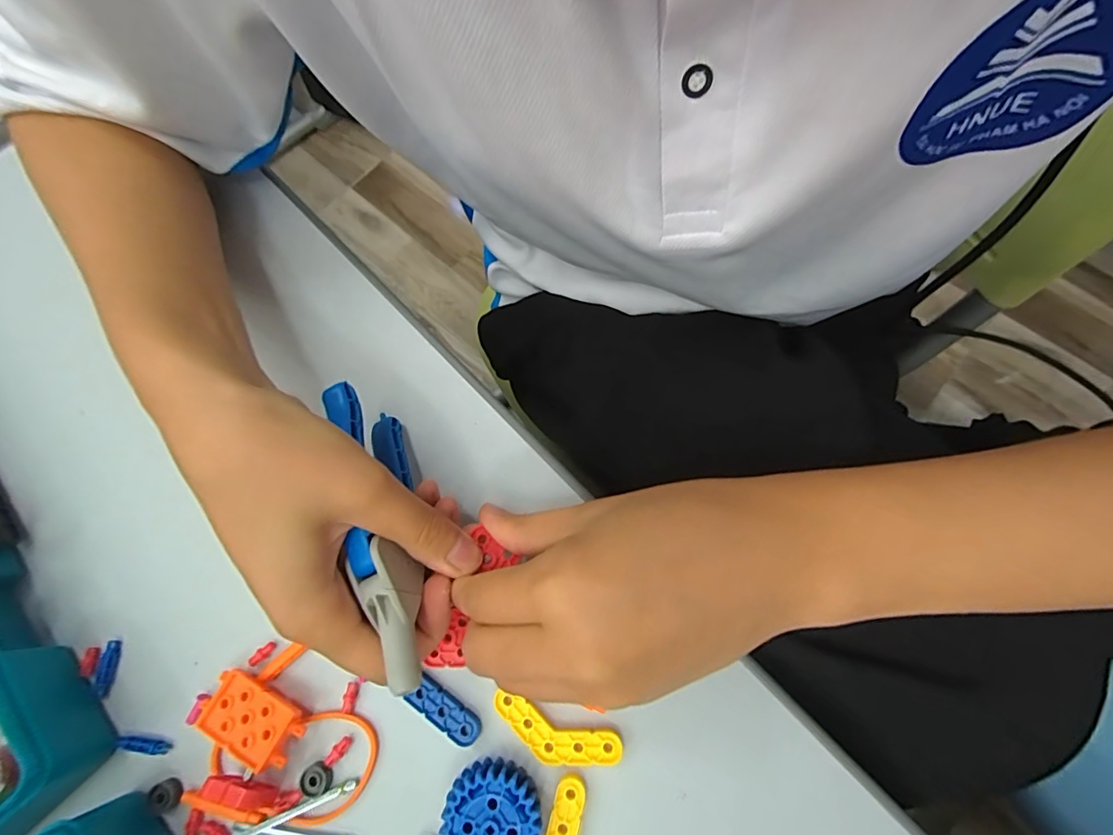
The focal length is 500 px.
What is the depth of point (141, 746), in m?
0.226
